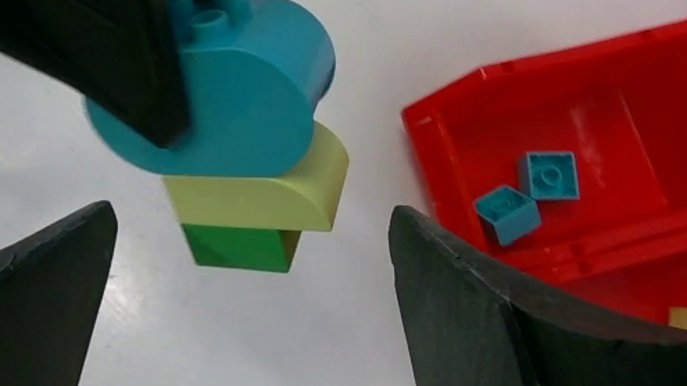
<question>How far is it from the fingertips to the red tray at pixel [616, 102] in millimetres? Leave out the unit.</question>
<answer>363</answer>
<question>fingers to the teal lego at pixel [256, 53] how far
In millimetres, please. Leave out the unit.</question>
<answer>49</answer>
